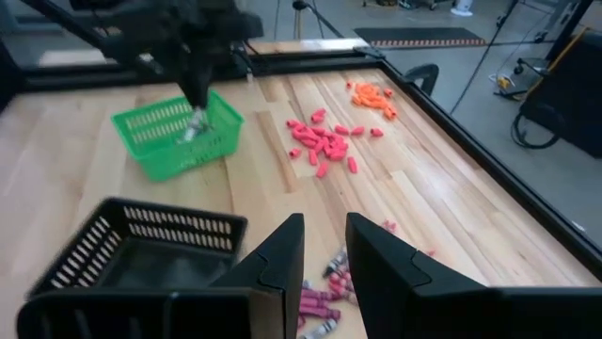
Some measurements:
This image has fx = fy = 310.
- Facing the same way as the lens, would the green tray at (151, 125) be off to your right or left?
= left
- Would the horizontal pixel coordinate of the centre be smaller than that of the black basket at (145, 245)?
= no
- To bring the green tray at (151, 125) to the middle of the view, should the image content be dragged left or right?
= right
